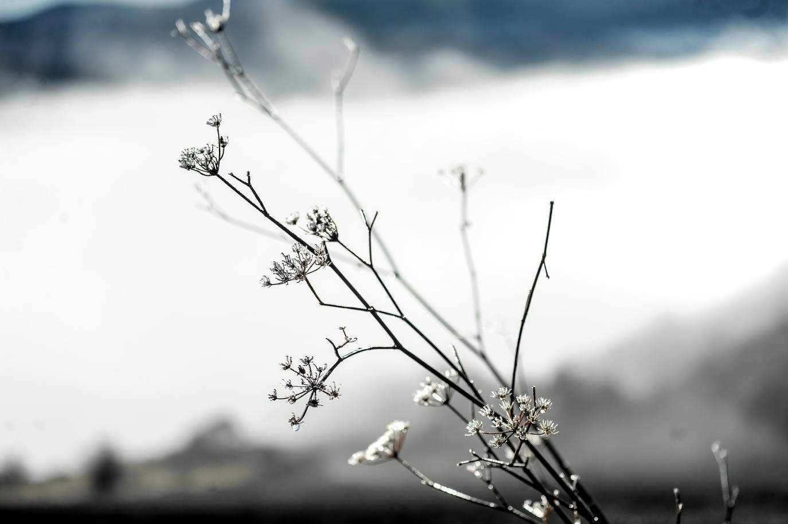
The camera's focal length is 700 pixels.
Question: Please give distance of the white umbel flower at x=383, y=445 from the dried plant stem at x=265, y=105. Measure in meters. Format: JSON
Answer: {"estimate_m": 0.213}

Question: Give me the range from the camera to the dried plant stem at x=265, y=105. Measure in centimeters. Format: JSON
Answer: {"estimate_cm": 39.9}

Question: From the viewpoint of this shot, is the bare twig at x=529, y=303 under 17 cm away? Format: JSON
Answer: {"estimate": false}

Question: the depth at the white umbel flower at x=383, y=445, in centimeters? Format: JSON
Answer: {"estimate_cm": 42.5}

